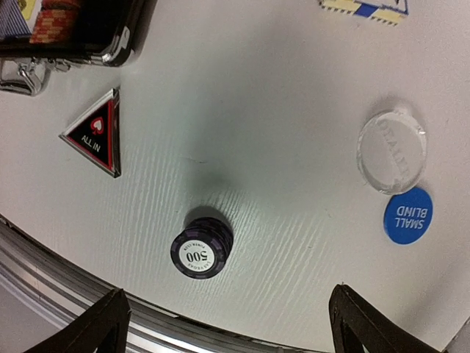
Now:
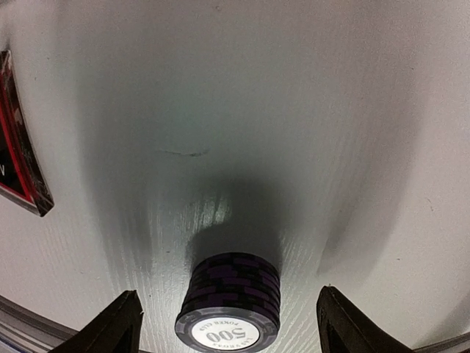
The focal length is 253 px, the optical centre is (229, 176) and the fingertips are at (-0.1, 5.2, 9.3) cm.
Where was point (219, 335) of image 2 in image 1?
[193, 256]
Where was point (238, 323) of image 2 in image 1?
[204, 246]
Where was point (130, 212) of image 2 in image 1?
[163, 186]
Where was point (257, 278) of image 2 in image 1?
[219, 228]
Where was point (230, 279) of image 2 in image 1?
[205, 225]
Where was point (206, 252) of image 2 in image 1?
[197, 215]
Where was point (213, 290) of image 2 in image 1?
[196, 227]
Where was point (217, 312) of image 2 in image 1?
[195, 236]
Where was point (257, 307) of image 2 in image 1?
[215, 238]
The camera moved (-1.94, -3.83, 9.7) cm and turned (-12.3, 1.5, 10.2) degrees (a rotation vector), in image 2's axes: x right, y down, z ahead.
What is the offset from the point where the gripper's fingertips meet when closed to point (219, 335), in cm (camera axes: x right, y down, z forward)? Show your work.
In image 1: (193, 256)
Lens distortion: too large to triangulate
Depth ≈ 8.4 cm
Right of the camera ≈ -0.4 cm
Down from the camera ≈ 6.1 cm
Offset = (right, down, depth) − fingertips = (-0.4, 6.1, 8.4) − (-0.1, 5.2, 9.3) = (-0.3, 0.9, -0.9) cm
Between the fingers? yes
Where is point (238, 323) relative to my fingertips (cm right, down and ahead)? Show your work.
In image 1: (204, 246)
Lens distortion: too large to triangulate
Depth ≈ 8.0 cm
Right of the camera ≈ 0.3 cm
Down from the camera ≈ 5.2 cm
Offset = (right, down, depth) − fingertips = (0.3, 5.2, 8.0) − (-0.1, 5.2, 9.3) = (0.4, 0.0, -1.3) cm
Between the fingers? yes
